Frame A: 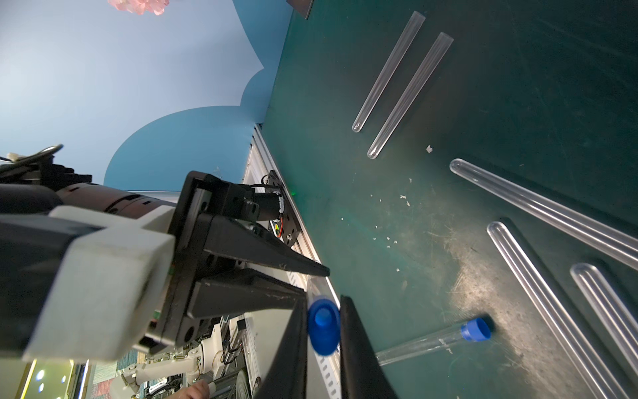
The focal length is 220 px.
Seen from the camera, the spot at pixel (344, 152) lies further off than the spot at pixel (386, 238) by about 74 mm.
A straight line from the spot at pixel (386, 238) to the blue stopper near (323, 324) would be 226 mm long.
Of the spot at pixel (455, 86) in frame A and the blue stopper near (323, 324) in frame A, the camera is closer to the blue stopper near (323, 324) in frame A.
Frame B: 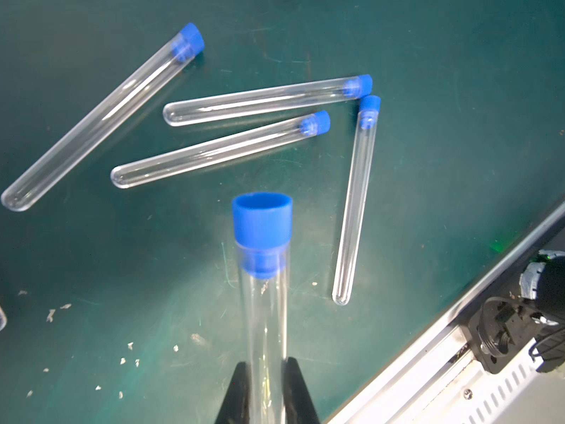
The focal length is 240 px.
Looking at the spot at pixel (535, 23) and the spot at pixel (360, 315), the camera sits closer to the spot at pixel (360, 315).
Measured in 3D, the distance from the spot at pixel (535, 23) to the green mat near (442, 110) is 137 mm.
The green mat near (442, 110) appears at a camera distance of 233 mm.
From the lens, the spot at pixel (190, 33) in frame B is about 161 mm away.
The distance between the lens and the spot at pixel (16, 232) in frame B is 138 mm.
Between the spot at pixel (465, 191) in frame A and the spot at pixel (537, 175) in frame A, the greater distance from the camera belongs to the spot at pixel (465, 191) in frame A.
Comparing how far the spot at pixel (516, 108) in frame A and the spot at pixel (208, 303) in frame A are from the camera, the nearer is the spot at pixel (208, 303) in frame A.
